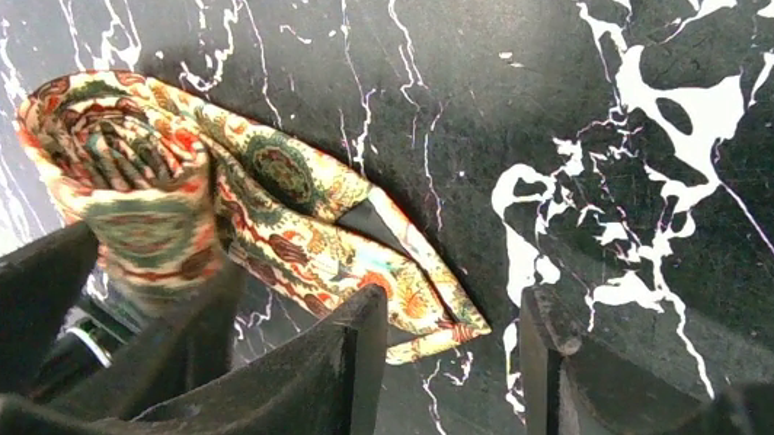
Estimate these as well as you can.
### Is it a move to the right to line the TCP up with the small coil at pixel (x=133, y=181)?
A) No
B) Yes
A)

### What's the distance from my viewpoint to the small coil at pixel (x=133, y=181)?
A) 13.9 cm
B) 23.8 cm
B)

